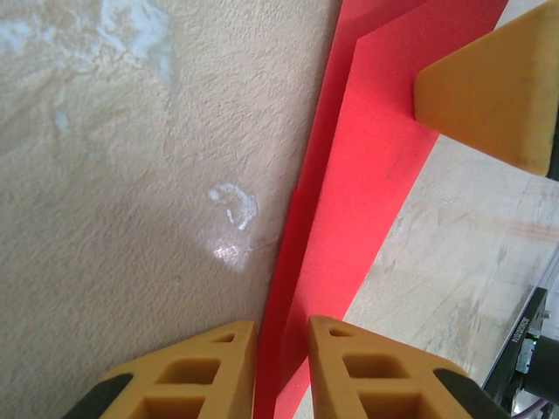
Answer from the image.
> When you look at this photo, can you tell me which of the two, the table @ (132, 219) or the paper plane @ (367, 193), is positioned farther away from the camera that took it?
The paper plane
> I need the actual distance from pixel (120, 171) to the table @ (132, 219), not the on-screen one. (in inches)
0.4 in
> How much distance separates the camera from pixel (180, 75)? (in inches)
2.7 in
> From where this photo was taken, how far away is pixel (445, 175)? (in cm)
16.9 cm
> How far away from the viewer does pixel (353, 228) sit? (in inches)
4.1 in
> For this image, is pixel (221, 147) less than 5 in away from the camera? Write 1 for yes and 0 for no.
1
